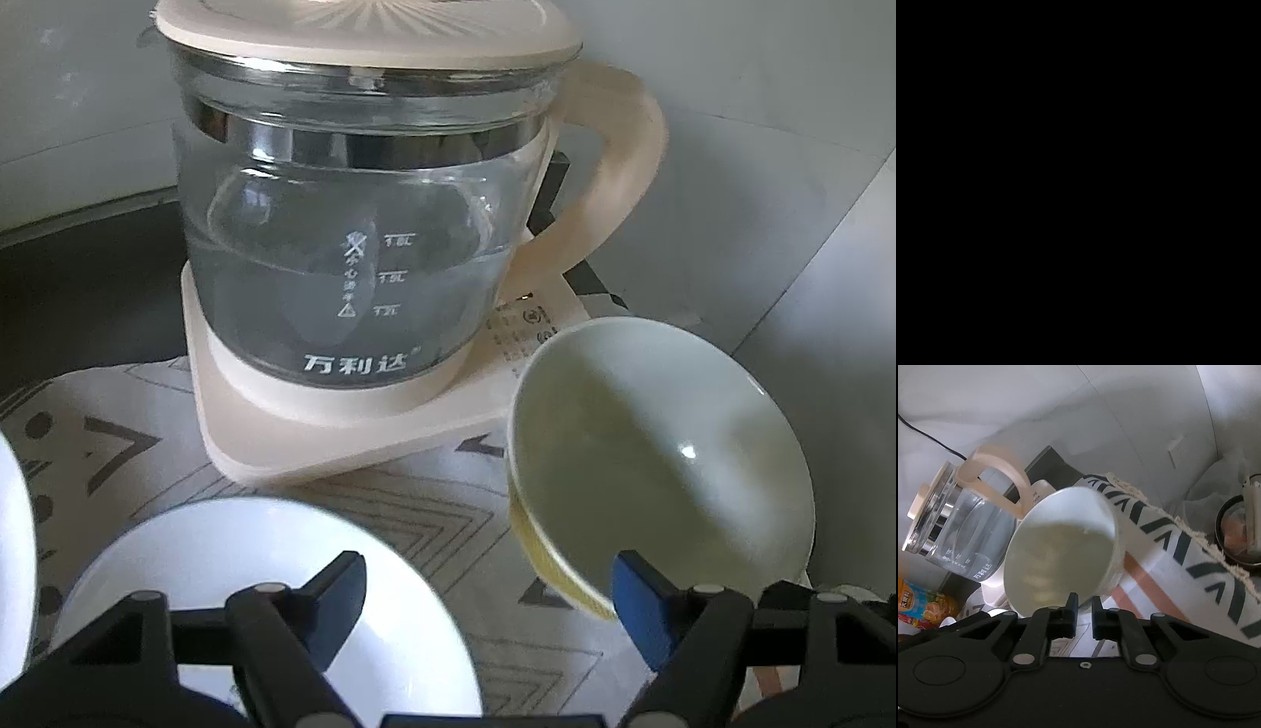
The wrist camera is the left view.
Of the white plate @ (230, 543) and pixel (309, 475), which has the smaller depth?
=> The white plate @ (230, 543)
Work out whether pixel (574, 224) or pixel (564, 680) is the more distant one.
=> Pixel (574, 224)
Could you work out the distance between the white plate @ (230, 543) and pixel (480, 666)? No need to be exact. Say it as you would aloud.
=> One hundred fifteen millimetres
Which one is deeper in the image, pixel (361, 179) or pixel (524, 694)?
=> Pixel (524, 694)
Range to pixel (112, 92)? No need to be exact. Say it as you would aloud.
=> Two hundred thirty-eight millimetres
What's the camera's distance to pixel (480, 666)? No need to be exact. Say it as you would aloud.
=> Two hundred twelve millimetres
